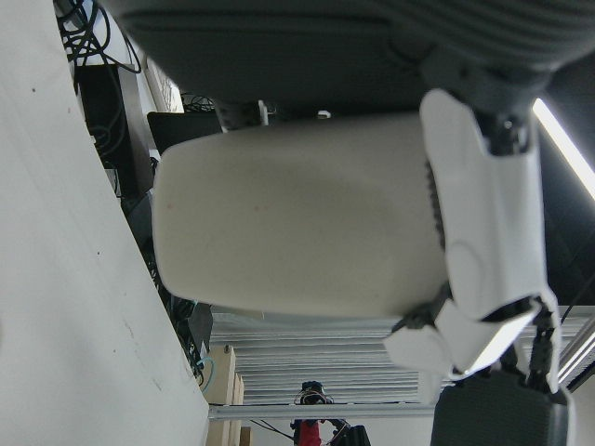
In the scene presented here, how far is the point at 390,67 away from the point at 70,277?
55.3cm

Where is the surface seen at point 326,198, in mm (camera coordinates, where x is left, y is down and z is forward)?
(-7, -6, 104)

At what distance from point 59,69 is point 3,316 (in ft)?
0.960

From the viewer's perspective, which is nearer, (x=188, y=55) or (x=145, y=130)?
(x=188, y=55)

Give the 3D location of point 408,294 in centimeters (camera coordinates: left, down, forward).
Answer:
(-2.6, 1.7, 10.1)

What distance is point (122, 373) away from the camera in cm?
67.9

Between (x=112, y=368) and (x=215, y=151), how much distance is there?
638 millimetres

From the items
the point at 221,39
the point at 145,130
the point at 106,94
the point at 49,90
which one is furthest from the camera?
the point at 145,130

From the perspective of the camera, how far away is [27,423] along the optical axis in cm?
44.9

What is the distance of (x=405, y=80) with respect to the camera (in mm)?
86

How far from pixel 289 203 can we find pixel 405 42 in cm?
4.6

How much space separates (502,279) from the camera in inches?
3.09

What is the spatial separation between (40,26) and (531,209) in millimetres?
564

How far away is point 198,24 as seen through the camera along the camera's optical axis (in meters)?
0.074

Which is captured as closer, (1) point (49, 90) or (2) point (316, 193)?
(2) point (316, 193)

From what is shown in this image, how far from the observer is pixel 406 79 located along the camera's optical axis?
3.35 inches

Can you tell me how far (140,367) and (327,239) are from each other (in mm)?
751

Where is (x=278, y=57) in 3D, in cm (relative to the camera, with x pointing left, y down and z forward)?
(0.4, -3.1, 8.1)

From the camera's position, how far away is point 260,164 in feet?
0.352

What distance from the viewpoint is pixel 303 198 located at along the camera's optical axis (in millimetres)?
105

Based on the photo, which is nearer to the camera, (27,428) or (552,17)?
(552,17)

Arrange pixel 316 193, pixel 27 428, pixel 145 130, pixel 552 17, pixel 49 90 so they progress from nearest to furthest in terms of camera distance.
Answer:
1. pixel 552 17
2. pixel 316 193
3. pixel 27 428
4. pixel 49 90
5. pixel 145 130

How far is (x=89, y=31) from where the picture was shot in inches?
24.93
